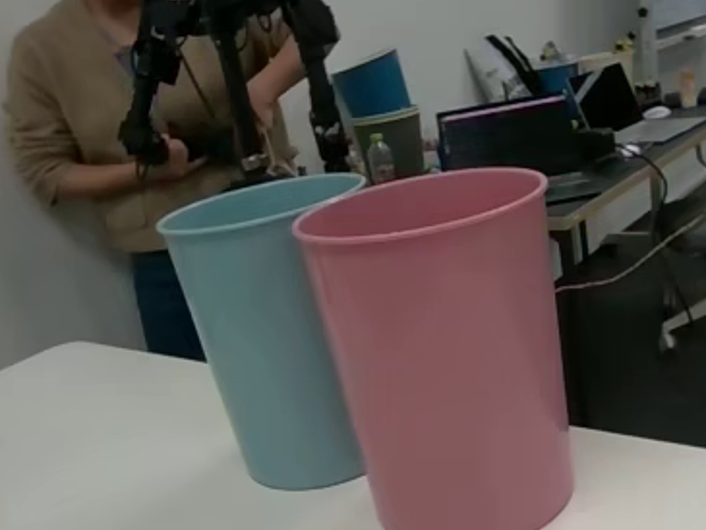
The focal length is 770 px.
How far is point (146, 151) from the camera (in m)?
1.23
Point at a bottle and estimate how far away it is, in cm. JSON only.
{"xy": [380, 161], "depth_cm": 156.9}
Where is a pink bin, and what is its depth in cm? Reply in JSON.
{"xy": [441, 329], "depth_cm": 43.3}
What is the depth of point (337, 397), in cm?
58.2
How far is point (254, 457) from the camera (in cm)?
60.9
